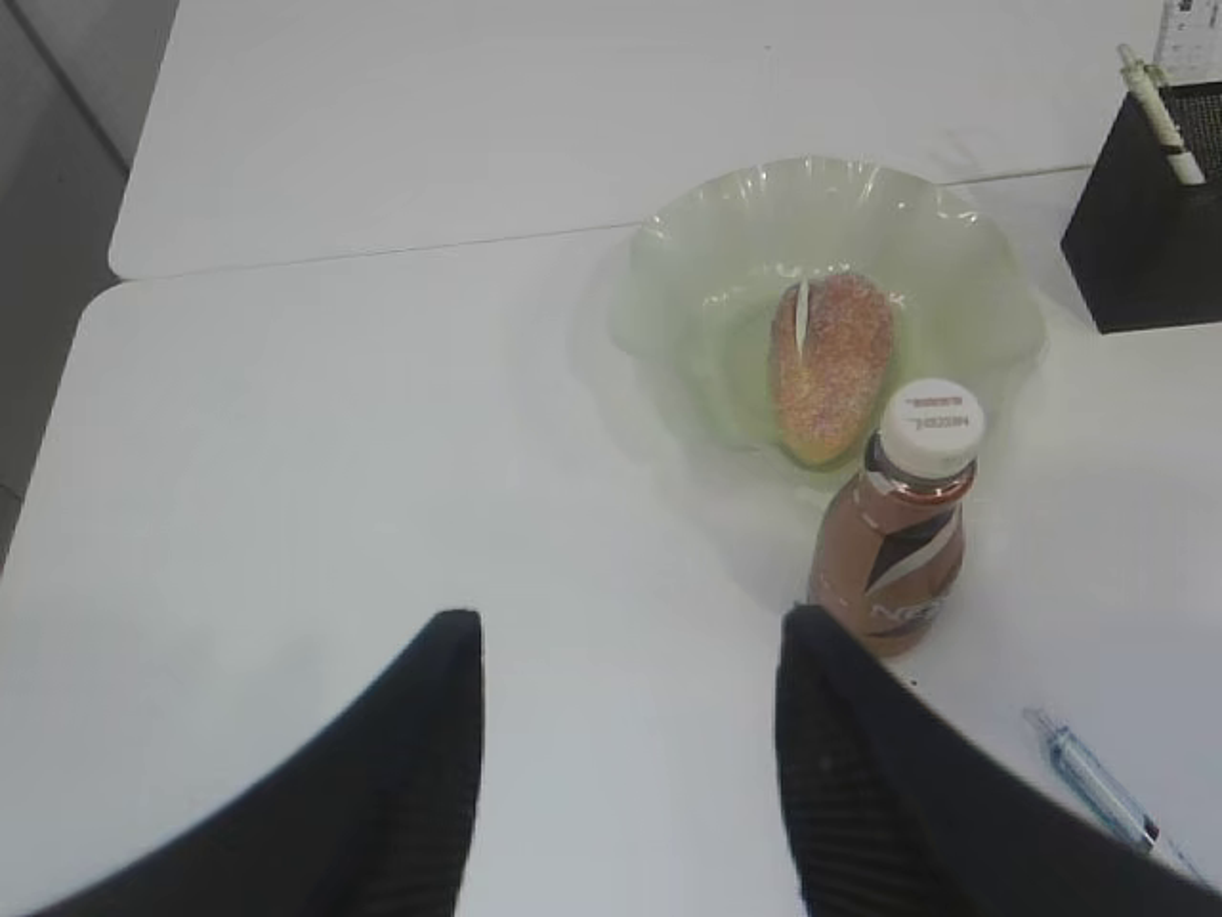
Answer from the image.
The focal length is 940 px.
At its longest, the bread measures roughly 9.8 cm.
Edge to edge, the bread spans 5.6 cm.
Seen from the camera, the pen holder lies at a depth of 47.9 cm.
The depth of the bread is 45.9 cm.
